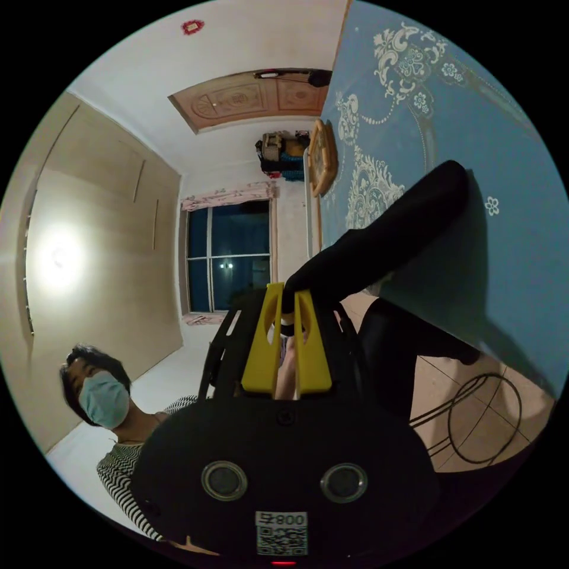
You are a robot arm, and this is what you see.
Of point (219,312) and point (162,253), the camera is closer to point (162,253).
Looking at point (163,310) and point (180,306), the camera sits closer to point (163,310).
Point (201,184) appears at a camera distance of 4.7 m.
Measured in 3D, the distance from point (180,306) to point (163,310) is 0.8 m.
The camera depth at point (164,264) is 4.6 m.
